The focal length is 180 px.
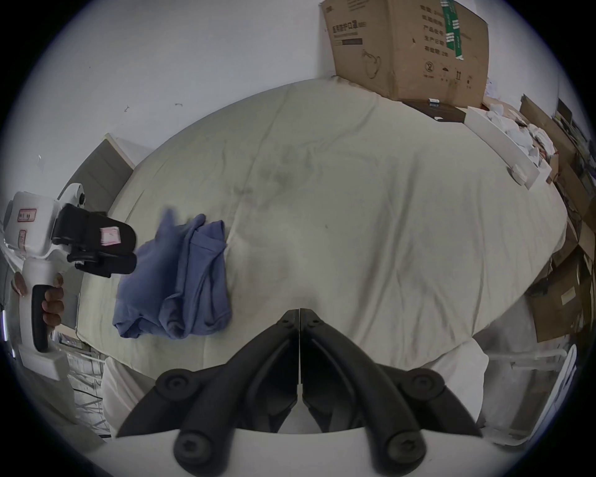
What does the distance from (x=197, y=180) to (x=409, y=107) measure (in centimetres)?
61.1

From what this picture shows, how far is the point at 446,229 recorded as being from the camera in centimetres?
17.1

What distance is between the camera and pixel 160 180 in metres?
0.45

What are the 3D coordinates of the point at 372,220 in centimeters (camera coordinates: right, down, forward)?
(9.1, -2.2, 20.1)

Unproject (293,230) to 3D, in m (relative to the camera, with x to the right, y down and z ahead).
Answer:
(-0.005, -0.011, 0.220)

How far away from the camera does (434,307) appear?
0.448ft

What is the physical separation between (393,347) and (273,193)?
0.25m

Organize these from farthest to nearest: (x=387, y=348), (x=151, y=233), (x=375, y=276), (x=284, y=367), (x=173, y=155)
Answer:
(x=173, y=155) > (x=151, y=233) > (x=375, y=276) > (x=387, y=348) > (x=284, y=367)

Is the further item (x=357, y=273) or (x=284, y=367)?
(x=357, y=273)

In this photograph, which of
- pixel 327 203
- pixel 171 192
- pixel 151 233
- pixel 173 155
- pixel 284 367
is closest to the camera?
pixel 284 367

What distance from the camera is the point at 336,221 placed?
0.698ft

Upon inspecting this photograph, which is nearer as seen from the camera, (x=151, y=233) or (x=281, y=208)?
(x=281, y=208)

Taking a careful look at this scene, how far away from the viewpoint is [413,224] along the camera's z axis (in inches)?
7.31

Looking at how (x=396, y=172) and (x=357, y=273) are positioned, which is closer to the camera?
(x=357, y=273)

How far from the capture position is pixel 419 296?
0.482 ft

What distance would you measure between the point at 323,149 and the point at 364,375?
1.068 ft

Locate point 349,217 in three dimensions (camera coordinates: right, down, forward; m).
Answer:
(0.065, -0.026, 0.211)

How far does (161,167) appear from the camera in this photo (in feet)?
1.71

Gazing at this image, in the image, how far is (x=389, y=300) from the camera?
0.505ft

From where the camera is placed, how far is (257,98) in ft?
2.15

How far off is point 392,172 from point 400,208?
0.07m

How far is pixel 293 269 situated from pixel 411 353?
0.506ft

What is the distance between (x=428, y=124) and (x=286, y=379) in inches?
20.78
